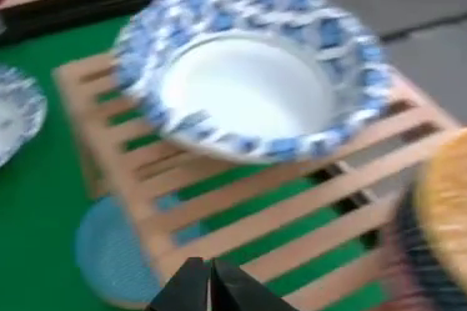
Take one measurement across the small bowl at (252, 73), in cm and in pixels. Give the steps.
Physical size ≈ 17.4 cm
Edges: (117, 75), (390, 75)
Size in the image = 390 - 117 = 273 px
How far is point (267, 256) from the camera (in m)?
0.243
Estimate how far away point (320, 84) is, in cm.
29.9
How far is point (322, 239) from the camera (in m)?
0.250
